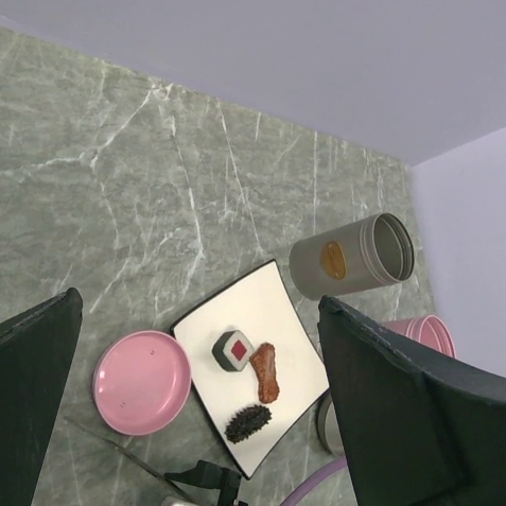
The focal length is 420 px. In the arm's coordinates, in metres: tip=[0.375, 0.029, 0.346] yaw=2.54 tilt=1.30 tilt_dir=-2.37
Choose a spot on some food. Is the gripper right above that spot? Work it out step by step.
Food: at (262, 360)
Where the gripper would land: (12, 367)
Offset right in the image ≈ 0.313 m
Offset up in the image ≈ 0.028 m
Image right, in the arm's axes = (cos(yaw), sin(yaw)) = (cos(2.54), sin(2.54)) = (-0.824, 0.566)
Image up, in the arm's axes = (-sin(yaw), cos(yaw)) = (-0.566, -0.824)
Move = offset right × image right + offset up × image up = 0.313 × (-0.824, 0.566) + 0.028 × (-0.566, -0.824) = (-0.274, 0.154) m
New position = tip + move = (0.375, 0.029) + (-0.274, 0.154) = (0.101, 0.183) m
Length of the move = √((-0.274)² + 0.154²) = 0.314 m
Lined up (within 0.02 m)? 0.314 ≥ 0.02, so no
